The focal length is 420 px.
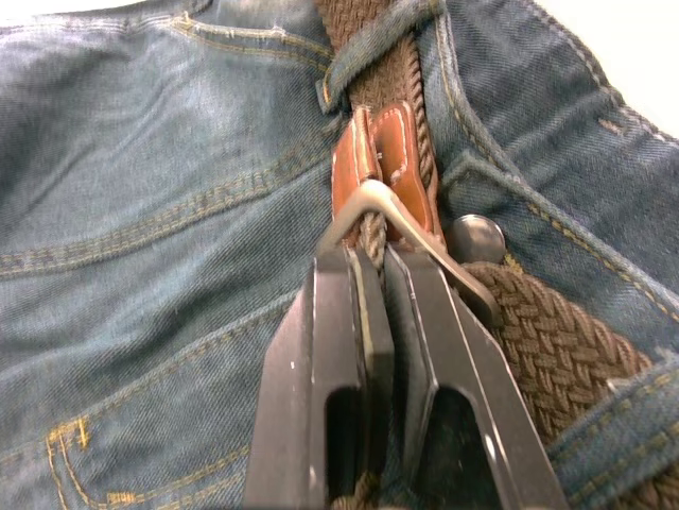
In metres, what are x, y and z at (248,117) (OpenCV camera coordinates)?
(-0.032, -0.048, 0.147)

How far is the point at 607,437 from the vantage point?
2.73 inches

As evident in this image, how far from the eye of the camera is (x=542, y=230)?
101 millimetres

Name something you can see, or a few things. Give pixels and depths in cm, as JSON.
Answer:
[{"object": "braided belt", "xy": [553, 339], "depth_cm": 7.8}, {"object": "buckle", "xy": [408, 227], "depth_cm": 8.9}]

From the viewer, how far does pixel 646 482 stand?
0.066m

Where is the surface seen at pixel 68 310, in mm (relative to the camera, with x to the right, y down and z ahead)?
(-93, 19, 141)

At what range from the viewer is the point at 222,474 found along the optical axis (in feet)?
0.336

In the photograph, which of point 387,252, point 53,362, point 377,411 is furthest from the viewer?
point 53,362

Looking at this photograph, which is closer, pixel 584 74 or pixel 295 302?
pixel 295 302

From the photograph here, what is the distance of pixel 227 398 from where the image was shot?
10.7cm

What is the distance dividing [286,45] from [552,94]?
3.57 inches

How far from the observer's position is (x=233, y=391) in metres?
0.108

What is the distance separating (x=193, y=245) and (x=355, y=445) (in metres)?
0.094

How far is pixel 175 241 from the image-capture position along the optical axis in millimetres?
139

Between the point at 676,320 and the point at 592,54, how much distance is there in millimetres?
77

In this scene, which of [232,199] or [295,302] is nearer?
[295,302]

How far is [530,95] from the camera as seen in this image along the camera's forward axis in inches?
4.64

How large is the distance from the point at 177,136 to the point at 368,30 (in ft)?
0.264
